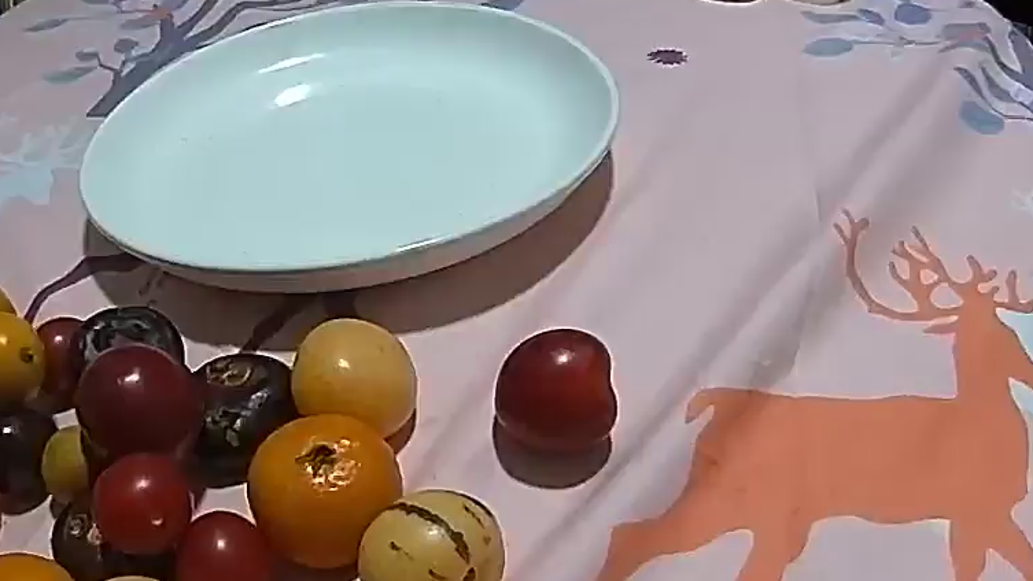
Where would you grab the empty white plate at x=351, y=143, its left or right side, to pull it in toward the middle of the image?
A. left B. right

B

To push the empty white plate at x=351, y=143 off the nearer of the photo's left and right edges, which side of it do I poke, left or right?
A. right B. left

A

